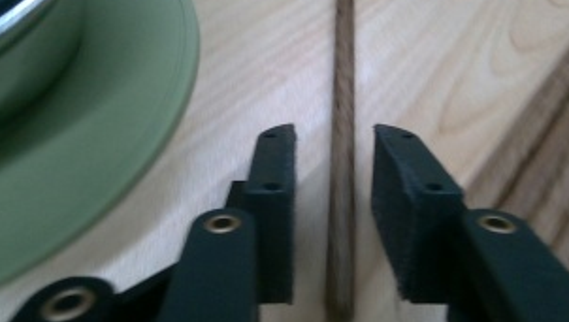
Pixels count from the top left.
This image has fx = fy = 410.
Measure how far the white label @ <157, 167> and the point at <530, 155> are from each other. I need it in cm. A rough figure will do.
no white label in this image

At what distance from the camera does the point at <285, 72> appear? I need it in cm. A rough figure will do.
15 centimeters

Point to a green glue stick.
not in view

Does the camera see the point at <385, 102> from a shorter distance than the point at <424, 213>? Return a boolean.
false

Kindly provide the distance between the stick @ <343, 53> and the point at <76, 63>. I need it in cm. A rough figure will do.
9 centimeters

